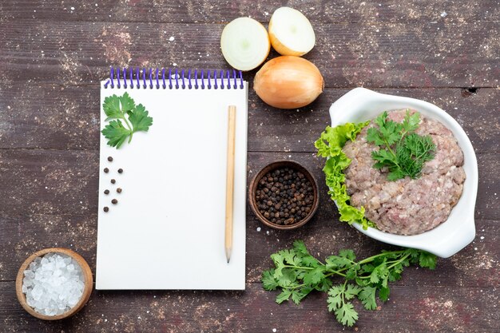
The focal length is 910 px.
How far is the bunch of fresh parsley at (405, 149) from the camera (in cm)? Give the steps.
Edges: (407, 110), (407, 176)
True size ~ 6.0 cm
Size in pixels = 176 - 110 = 66 px
Depth = focal length * true size / size in pixels = 910 * 6.0 / 66 = 82.7 cm
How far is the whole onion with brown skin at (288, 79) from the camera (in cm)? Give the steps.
Edges: (253, 82), (324, 82)
True size ~ 6.7 cm
Size in pixels = 324 - 253 = 71 px
Depth = focal length * true size / size in pixels = 910 * 6.7 / 71 = 85.9 cm
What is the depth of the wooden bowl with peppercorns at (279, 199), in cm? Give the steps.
Edges: (248, 195), (319, 195)
True size ~ 6.7 cm
Size in pixels = 319 - 248 = 71 px
Depth = focal length * true size / size in pixels = 910 * 6.7 / 71 = 85.9 cm
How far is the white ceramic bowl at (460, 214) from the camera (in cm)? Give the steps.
Edges: (402, 96), (402, 247)
True size ~ 13.7 cm
Size in pixels = 247 - 96 = 151 px
Depth = focal length * true size / size in pixels = 910 * 13.7 / 151 = 82.6 cm
